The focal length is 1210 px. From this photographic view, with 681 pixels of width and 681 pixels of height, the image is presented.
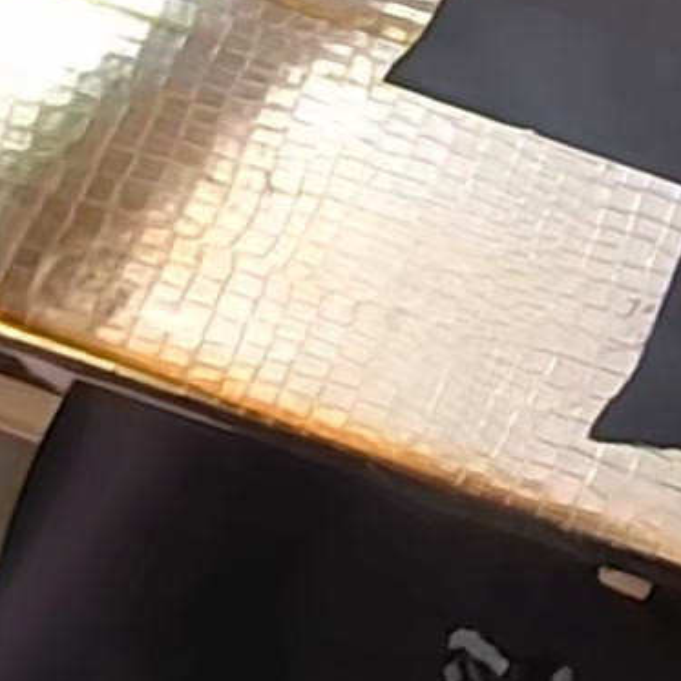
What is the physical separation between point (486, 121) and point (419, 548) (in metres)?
0.219

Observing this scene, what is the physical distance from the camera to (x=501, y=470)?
39.5cm

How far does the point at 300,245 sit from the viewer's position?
1.362 feet

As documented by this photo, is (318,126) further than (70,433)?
No

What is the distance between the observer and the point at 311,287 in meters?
0.413

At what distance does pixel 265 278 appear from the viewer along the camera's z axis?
41.4 centimetres

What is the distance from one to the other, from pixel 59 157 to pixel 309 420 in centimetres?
12.8

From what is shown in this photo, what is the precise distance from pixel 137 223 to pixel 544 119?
14.7 cm

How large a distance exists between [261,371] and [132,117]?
0.103 metres

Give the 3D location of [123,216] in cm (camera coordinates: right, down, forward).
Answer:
(-7.5, -4.3, 42.2)

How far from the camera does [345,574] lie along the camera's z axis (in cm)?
55.6

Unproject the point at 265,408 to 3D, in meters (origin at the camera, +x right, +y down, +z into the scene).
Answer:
(-0.024, 0.022, 0.405)

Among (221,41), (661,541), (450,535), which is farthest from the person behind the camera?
(450,535)

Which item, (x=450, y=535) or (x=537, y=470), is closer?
(x=537, y=470)

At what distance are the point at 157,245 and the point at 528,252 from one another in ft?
0.417

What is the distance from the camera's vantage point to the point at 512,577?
1.819ft

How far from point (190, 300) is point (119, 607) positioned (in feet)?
0.638

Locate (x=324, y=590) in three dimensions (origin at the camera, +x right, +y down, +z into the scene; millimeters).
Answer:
(-7, 110, 554)

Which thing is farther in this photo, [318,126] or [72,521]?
[72,521]

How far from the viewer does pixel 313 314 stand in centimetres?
41.1

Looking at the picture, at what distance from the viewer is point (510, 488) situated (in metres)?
0.394

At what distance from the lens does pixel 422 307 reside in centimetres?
41.0

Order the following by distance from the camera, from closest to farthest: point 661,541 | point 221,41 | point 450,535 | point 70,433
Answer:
point 661,541 → point 221,41 → point 450,535 → point 70,433
